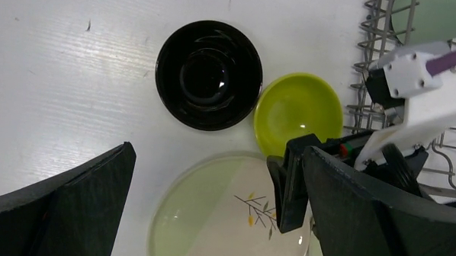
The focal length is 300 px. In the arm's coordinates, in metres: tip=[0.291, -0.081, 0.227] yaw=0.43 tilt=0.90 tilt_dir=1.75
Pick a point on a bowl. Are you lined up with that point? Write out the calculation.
Bowl: at (299, 105)
Where the gripper would land, going straight down: (172, 126)
Gap right in the picture ≈ 0.157 m
Gap up in the picture ≈ 0.027 m
Picture right, in the arm's axes = (cos(yaw), sin(yaw)) = (cos(0.43), sin(0.43)) = (0.909, 0.417)
Picture up, in the arm's axes = (-sin(yaw), cos(yaw)) = (-0.417, 0.909)
Move = gap right × picture right + gap up × picture up = 0.157 × (0.909, 0.417) + 0.027 × (-0.417, 0.909) = (0.131, 0.090) m
Goal = tip + move = (0.291, -0.081) + (0.131, 0.090) = (0.422, 0.009) m
Length of the move = √(0.131² + 0.090²) = 0.159 m
Lined up (within 0.02 m)? 0.159 ≥ 0.02, so no
